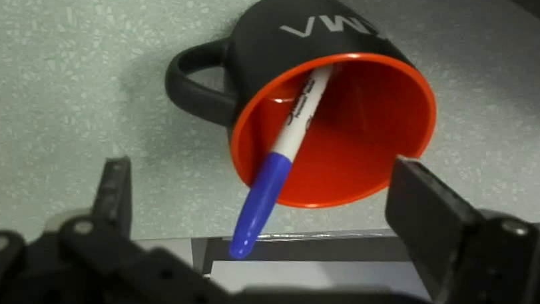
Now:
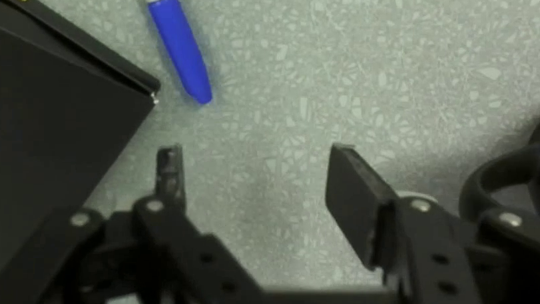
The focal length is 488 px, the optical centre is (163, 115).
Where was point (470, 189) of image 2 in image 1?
[171, 70]
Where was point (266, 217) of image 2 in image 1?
[55, 108]
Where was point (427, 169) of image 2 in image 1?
[167, 61]
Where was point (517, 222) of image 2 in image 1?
on the gripper
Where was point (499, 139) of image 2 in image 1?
[211, 37]
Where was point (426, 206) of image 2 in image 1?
on the gripper
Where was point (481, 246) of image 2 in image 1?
on the gripper
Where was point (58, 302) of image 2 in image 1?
on the gripper
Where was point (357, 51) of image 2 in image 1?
out of view
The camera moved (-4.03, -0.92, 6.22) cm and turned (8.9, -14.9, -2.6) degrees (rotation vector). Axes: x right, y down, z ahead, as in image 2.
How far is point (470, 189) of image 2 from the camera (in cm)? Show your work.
In image 1: (171, 70)
Lens distortion: small
With the camera's turn undone = (171, 70) rotated by (-8.9, 14.9, 2.6) degrees = (302, 150)
Disparity in x = 302 − 470 = -168 px
Pixels from centre = 302 − 163 = 139 px
Depth = (focal length × move right − pixels from centre × move ahead) / disparity = (488 × (-4.03) − 139 × 6.22) / (-168) = (-1966.64 − 864.58) / (-168) = -2831.22 / (-168) = 16.9 cm
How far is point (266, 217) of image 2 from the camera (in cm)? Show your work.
In image 1: (55, 108)
Lens distortion: small
With the camera's turn undone = (55, 108) rotated by (-8.9, 14.9, 2.6) degrees = (182, 182)
Disparity in x = 182 − 266 = -84 px
Pixels from centre = 182 − 163 = 19 px
Depth = (focal length × move right − pixels from centre × move ahead) / disparity = (488 × (-4.03) − 19 × 6.22) / (-84) = (-1966.64 − 118.18) / (-84) = -2084.82 / (-84) = 24.8 cm
